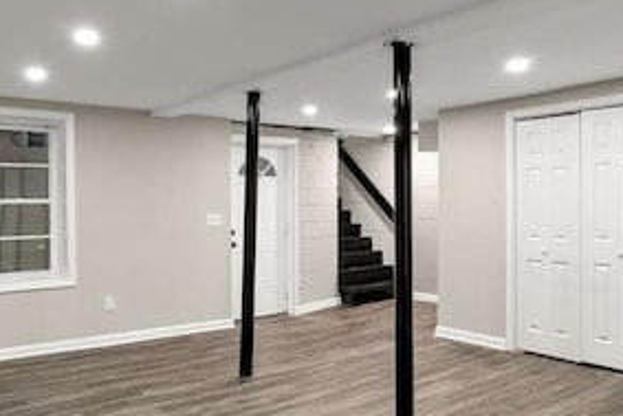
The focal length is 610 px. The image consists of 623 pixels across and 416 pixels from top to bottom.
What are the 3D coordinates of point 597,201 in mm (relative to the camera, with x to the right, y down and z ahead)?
(2330, -56, 4734)

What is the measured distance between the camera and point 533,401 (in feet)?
13.2

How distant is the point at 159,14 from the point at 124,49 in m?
0.81

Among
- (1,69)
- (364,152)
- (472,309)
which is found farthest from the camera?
(364,152)

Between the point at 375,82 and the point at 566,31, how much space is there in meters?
1.79

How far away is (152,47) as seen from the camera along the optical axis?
386 centimetres

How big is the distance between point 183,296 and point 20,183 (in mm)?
1899

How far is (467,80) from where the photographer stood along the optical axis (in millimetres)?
4677

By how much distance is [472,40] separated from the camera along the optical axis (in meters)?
3.52

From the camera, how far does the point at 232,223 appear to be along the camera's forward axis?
707cm

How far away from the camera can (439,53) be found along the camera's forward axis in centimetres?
385

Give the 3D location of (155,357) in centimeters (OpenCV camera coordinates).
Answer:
(-136, 132, 557)

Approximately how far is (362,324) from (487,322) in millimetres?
1609

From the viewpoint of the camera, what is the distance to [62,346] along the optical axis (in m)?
5.90

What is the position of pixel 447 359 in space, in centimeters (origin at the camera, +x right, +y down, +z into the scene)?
(120, 131, 521)

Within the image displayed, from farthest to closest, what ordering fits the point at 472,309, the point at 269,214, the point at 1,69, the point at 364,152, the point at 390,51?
the point at 364,152 > the point at 269,214 > the point at 472,309 > the point at 1,69 > the point at 390,51

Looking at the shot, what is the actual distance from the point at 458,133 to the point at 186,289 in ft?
10.8

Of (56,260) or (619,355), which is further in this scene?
(56,260)

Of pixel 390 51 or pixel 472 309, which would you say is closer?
pixel 390 51

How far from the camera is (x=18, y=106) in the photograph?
5.68 metres

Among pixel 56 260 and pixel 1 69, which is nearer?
pixel 1 69

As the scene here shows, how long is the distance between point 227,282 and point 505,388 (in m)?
3.48

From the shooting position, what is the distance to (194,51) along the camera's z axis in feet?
12.9
